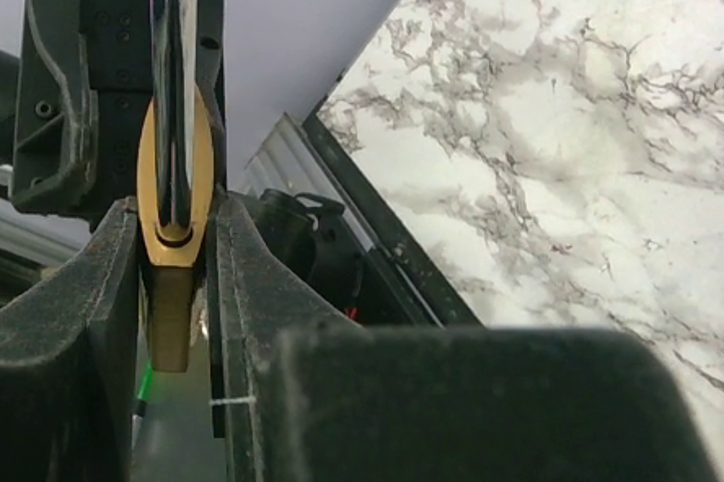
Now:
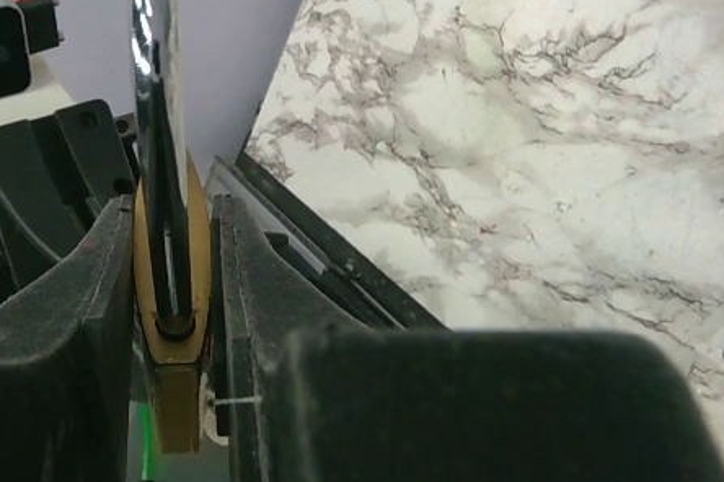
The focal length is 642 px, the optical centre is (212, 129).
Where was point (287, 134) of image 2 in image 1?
[366, 107]
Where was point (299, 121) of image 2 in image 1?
[381, 97]
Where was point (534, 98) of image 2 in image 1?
[649, 129]
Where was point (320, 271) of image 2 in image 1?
[367, 248]
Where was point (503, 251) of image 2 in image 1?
[571, 274]
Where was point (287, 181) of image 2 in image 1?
[354, 153]
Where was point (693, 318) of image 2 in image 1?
out of view
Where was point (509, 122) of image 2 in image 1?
[614, 148]
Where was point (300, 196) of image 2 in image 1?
[365, 171]
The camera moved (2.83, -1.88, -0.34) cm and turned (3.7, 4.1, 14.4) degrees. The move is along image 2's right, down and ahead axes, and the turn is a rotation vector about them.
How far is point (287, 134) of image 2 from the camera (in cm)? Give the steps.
In image 1: (366, 107)
Lens distortion: small
Corrected for the turn = (366, 107) rotated by (-3.7, -4.1, -14.4) degrees = (313, 117)
Parallax in x = 313 − 287 = 26 px
Pixels from centre = 313 − 212 = 101 px
Depth = (focal length × move right − pixels from centre × move ahead) ÷ parallax = (642 × 2.83 − 101 × (-0.34)) ÷ 26 = (1816.86 − (-34.34)) ÷ 26 = 1851.2 ÷ 26 = 71.2 cm
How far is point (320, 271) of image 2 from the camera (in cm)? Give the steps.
In image 1: (367, 248)
Lens distortion: small
Corrected for the turn = (367, 248) rotated by (-3.7, -4.1, -14.4) degrees = (351, 252)
Parallax in x = 351 − 320 = 31 px
Pixels from centre = 351 − 212 = 139 px
Depth = (focal length × move right − pixels from centre × move ahead) ÷ parallax = (642 × 2.83 − 139 × (-0.34)) ÷ 31 = (1816.86 − (-47.26)) ÷ 31 = 1864.12 ÷ 31 = 60.1 cm
